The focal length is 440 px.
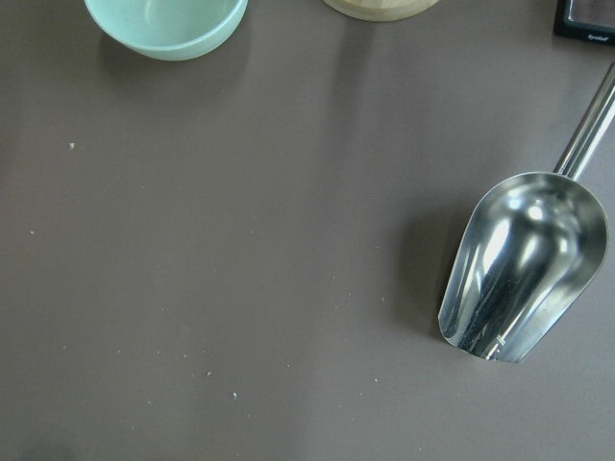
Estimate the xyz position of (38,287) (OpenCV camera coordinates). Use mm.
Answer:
(-228, 49, 374)

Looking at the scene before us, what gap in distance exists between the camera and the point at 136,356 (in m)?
0.36

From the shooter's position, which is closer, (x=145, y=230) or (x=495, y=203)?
(x=495, y=203)

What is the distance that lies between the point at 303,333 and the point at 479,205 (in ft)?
0.55

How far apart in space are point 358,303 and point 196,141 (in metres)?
0.20

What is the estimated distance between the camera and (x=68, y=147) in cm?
38.8

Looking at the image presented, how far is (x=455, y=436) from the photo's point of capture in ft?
1.13

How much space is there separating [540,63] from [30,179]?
45.1 cm

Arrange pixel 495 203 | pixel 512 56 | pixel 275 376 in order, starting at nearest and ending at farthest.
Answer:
pixel 495 203
pixel 275 376
pixel 512 56

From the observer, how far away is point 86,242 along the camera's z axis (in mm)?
377

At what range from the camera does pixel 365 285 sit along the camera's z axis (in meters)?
0.36

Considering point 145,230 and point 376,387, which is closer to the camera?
point 376,387

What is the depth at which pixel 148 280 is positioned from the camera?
1.217 ft

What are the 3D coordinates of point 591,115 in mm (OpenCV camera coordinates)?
(205, -82, 320)

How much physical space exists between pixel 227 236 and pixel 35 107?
211mm

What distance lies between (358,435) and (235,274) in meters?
0.16

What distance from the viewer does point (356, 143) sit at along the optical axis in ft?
1.24

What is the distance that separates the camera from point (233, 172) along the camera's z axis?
1.243 feet

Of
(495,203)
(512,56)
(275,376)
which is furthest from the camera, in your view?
(512,56)

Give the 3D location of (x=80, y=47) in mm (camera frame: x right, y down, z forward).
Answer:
(-206, -164, 400)

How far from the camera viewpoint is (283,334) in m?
0.36

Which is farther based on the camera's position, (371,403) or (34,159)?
(34,159)

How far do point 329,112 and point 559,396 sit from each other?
0.29 metres
